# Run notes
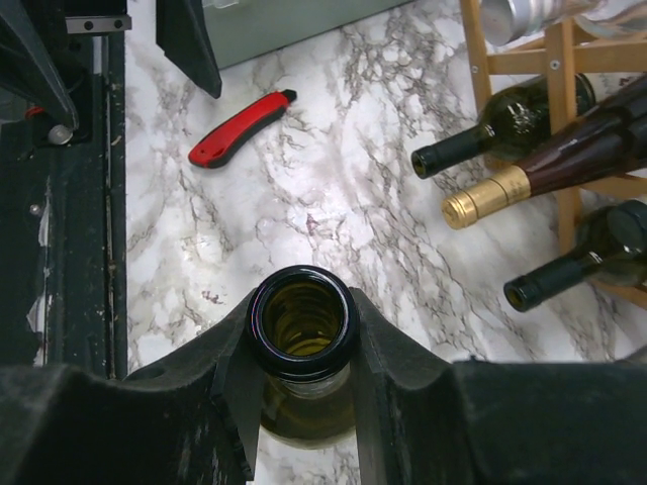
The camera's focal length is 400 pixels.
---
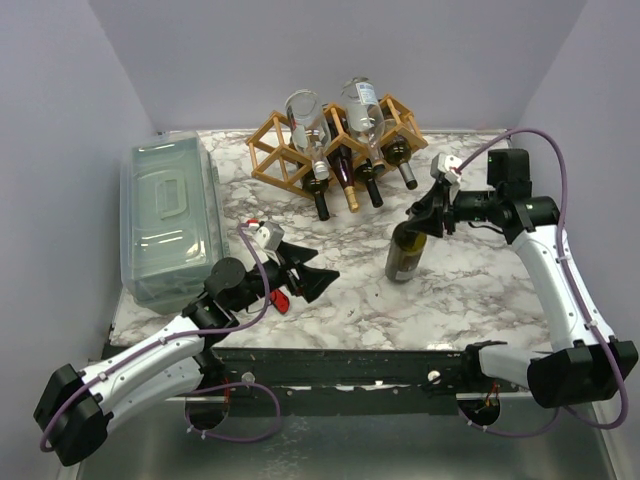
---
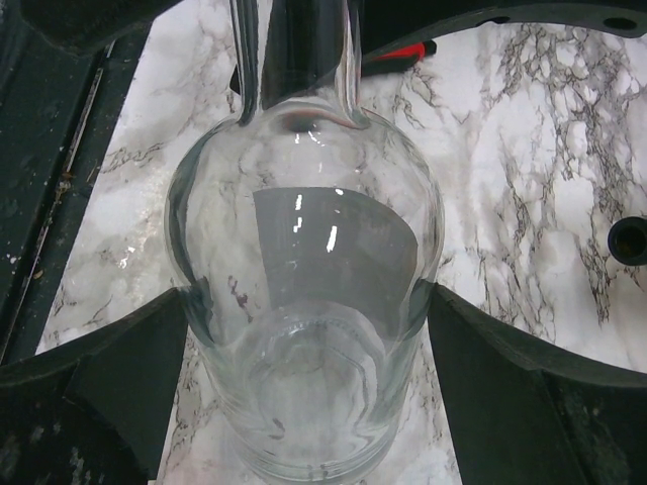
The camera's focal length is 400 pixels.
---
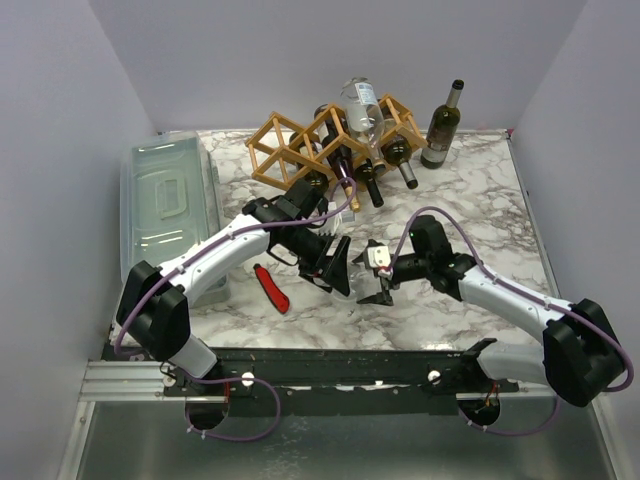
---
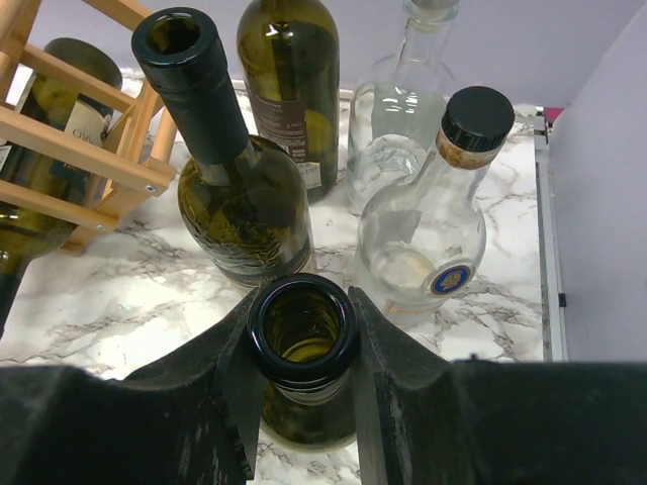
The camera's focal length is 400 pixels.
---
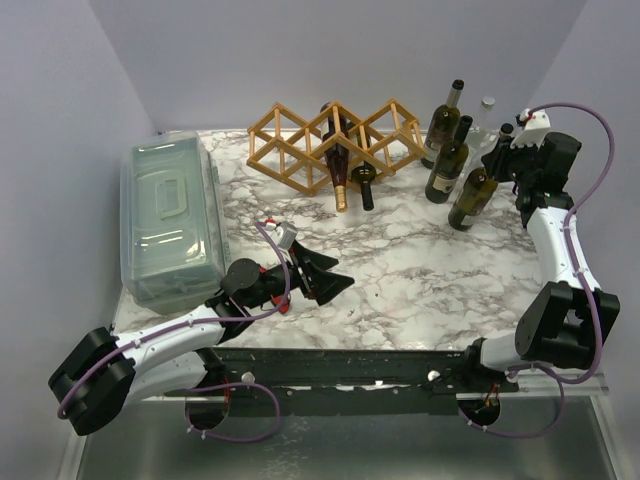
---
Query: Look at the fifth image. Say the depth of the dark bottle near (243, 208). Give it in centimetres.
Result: 20.6
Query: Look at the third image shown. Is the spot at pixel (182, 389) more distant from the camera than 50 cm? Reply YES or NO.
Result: NO
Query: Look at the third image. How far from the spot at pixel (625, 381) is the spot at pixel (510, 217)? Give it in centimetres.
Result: 27.4
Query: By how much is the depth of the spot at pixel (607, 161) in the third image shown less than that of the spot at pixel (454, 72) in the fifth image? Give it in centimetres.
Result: 10.9
